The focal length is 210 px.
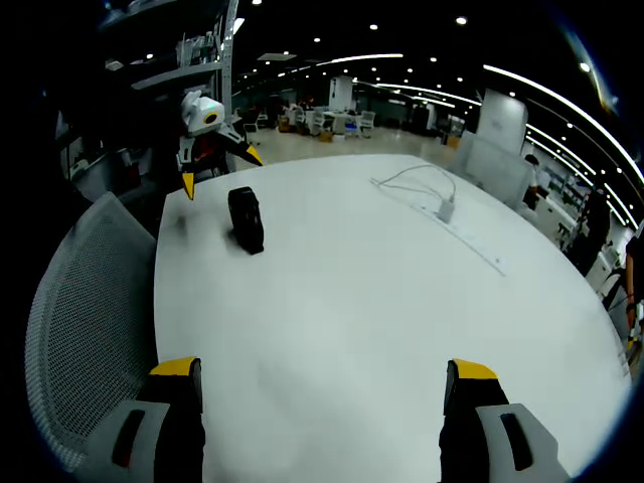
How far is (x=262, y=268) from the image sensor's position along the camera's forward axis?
0.947ft

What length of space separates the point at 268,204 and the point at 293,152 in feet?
10.15

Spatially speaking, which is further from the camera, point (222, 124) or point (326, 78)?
point (326, 78)

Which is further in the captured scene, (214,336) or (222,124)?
(222,124)

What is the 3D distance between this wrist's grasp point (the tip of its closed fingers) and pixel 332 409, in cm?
8.9

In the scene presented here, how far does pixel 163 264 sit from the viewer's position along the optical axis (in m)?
0.28

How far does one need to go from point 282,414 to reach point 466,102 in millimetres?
6058

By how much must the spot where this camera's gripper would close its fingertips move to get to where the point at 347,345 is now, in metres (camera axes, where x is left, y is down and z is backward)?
(-0.020, 0.034, -0.089)

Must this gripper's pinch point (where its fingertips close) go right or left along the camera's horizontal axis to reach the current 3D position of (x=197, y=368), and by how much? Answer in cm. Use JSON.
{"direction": "left", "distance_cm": 7.5}

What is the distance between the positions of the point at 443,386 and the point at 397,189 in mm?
472

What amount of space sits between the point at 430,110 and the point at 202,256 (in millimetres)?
6033

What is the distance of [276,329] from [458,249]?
348 mm

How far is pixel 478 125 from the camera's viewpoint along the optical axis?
9.545ft

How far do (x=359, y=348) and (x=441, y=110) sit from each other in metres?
6.04

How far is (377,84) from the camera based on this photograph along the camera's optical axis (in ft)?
13.23

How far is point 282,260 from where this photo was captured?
0.994 ft

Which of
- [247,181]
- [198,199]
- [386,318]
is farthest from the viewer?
[247,181]

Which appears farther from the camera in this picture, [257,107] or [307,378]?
[257,107]

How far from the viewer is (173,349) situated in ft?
0.60

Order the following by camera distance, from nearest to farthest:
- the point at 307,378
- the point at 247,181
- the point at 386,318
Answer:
the point at 307,378
the point at 386,318
the point at 247,181

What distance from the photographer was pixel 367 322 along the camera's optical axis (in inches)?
9.33

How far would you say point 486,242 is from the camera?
0.38m

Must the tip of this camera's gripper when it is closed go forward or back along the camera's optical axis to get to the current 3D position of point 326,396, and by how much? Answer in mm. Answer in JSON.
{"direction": "forward", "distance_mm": 46}

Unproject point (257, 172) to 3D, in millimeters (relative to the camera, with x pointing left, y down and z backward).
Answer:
(205, -251, -581)

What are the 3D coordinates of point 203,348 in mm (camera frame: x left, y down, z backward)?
(136, 103, -194)

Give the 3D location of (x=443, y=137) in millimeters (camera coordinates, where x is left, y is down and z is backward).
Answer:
(-2941, -2975, -4119)

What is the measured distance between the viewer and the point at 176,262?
0.943ft
